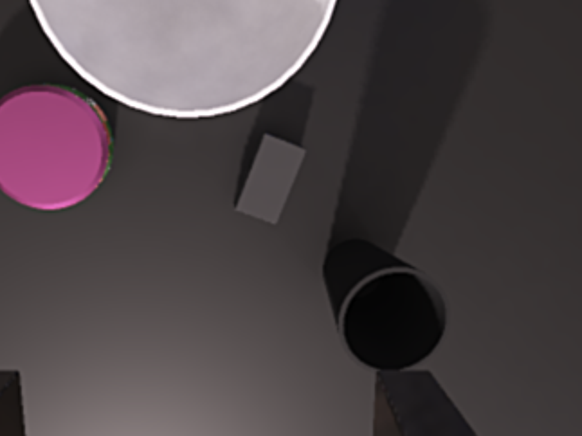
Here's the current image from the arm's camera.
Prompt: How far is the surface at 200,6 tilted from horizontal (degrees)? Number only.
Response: 0

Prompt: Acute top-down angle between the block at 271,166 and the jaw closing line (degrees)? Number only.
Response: 69

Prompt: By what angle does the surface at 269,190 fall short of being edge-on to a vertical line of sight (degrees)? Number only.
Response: 90

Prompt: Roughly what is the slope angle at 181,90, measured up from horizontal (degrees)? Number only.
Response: 56

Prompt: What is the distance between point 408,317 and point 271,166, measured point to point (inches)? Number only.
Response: 5.8

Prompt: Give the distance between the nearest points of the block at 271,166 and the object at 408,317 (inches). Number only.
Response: 2.1

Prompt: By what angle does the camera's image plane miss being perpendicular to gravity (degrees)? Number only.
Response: 16

